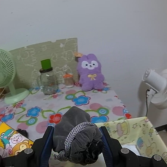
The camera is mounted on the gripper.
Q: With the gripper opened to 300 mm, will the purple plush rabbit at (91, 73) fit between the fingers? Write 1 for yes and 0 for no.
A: 1
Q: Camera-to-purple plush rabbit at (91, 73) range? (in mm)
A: 577 mm.
